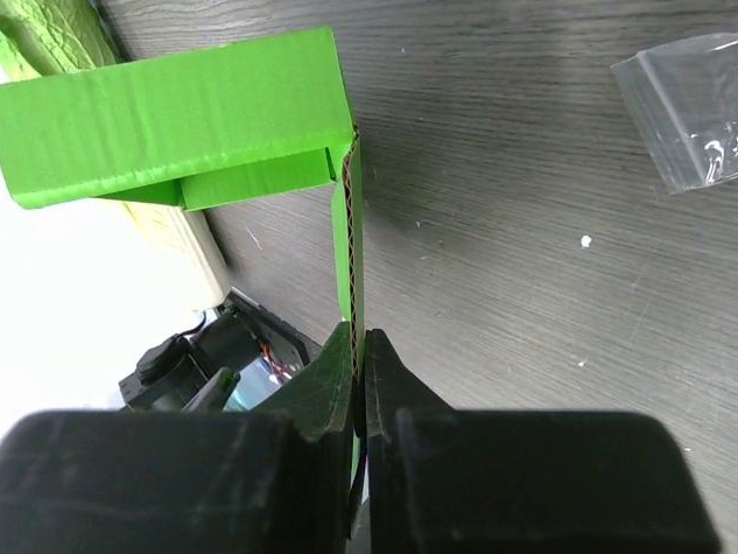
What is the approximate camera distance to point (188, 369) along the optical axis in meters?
0.441

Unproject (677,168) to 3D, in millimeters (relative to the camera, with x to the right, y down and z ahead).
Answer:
(85, -30, 125)

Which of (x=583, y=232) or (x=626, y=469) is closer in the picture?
(x=626, y=469)

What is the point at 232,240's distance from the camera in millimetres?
422

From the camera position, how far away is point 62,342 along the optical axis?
66.8 centimetres

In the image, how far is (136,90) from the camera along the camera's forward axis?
0.103 m

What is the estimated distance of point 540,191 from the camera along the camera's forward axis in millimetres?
161

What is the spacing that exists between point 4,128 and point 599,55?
148 mm

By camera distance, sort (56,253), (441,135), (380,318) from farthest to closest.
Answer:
(56,253) > (380,318) > (441,135)

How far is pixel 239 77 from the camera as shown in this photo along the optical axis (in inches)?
4.10

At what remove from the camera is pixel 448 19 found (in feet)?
0.487

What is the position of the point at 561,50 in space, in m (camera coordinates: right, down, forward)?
(0.055, -0.065, 0.129)

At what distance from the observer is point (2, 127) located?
0.327ft

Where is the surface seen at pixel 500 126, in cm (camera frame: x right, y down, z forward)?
(4.6, -5.2, 15.8)

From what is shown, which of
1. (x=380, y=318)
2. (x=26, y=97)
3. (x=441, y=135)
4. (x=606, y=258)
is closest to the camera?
(x=26, y=97)

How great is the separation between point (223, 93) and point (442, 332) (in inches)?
7.30

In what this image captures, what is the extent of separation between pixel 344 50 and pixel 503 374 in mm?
173

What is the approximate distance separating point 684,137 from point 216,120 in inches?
4.70

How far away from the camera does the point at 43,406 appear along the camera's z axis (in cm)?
68.1

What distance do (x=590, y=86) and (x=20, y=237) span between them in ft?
2.258

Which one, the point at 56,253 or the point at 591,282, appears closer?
the point at 591,282

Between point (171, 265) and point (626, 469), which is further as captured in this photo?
point (171, 265)

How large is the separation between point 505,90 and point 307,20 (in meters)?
0.098
